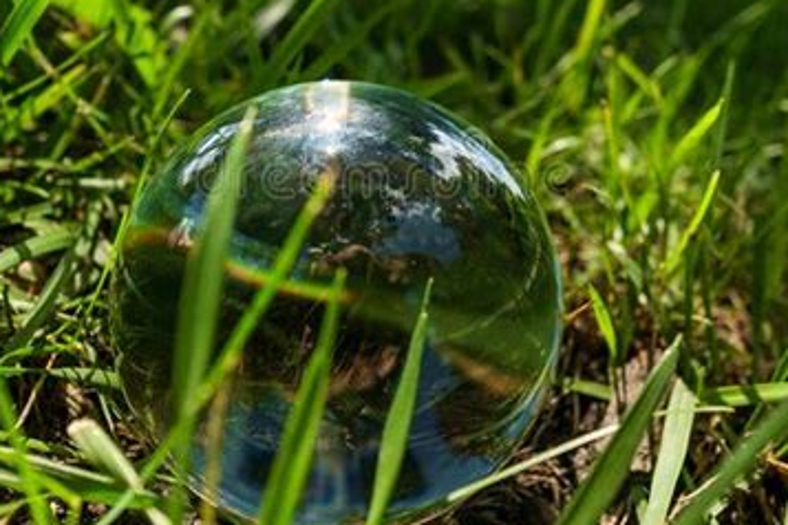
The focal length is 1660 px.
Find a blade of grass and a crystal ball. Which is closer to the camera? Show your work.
Blade of grass: pixel (378, 499), depth ~ 25.3 cm
Crystal ball: pixel (376, 283), depth ~ 28.8 cm
Compare the depths: 25.3 < 28.8
Answer: blade of grass
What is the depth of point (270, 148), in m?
0.302
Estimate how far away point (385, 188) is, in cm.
29.9
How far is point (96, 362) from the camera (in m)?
0.330
